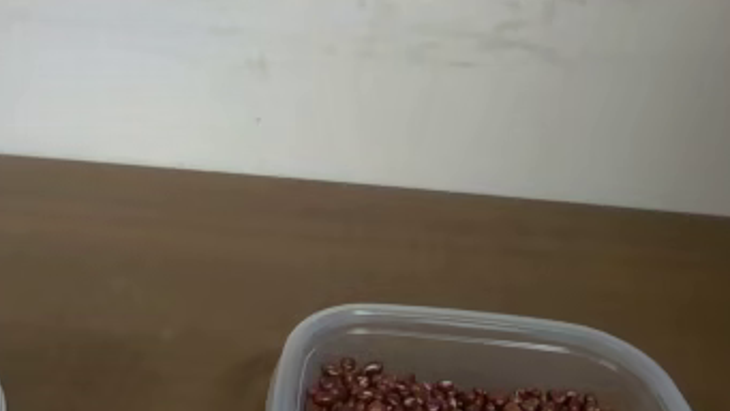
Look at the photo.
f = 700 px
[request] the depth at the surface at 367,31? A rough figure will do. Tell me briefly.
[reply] Looks like 58 cm.
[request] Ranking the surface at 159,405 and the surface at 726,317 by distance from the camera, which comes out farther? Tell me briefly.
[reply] The surface at 726,317 is deeper.
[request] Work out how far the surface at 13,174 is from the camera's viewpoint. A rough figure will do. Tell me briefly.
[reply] Estimated at 59 cm.
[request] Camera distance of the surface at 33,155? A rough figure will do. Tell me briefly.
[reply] Approximately 62 cm.
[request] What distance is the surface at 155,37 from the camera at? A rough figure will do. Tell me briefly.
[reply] About 58 cm from the camera.
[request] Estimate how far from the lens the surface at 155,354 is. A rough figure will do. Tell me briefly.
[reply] Its depth is about 38 cm.
